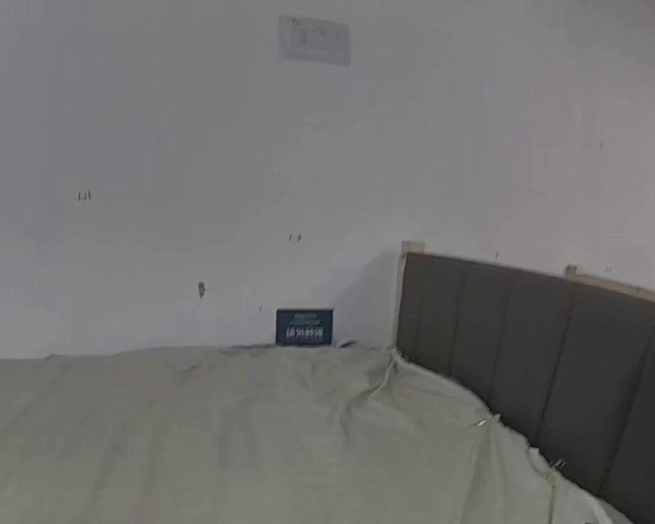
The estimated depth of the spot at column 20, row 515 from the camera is thirty-one centimetres.
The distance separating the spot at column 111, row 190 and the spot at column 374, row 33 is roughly ninety-seven centimetres.
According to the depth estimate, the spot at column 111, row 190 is one hundred three centimetres from the camera.
